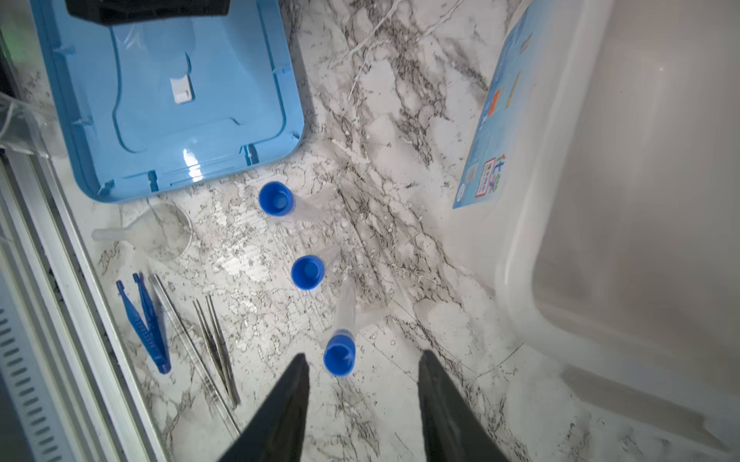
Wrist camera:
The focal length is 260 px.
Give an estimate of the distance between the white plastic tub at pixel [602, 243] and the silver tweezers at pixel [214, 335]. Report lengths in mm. 443mm
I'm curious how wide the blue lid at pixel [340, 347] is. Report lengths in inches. 0.6in
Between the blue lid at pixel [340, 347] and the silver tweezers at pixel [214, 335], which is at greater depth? the silver tweezers
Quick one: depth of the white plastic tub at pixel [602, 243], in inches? 11.4in
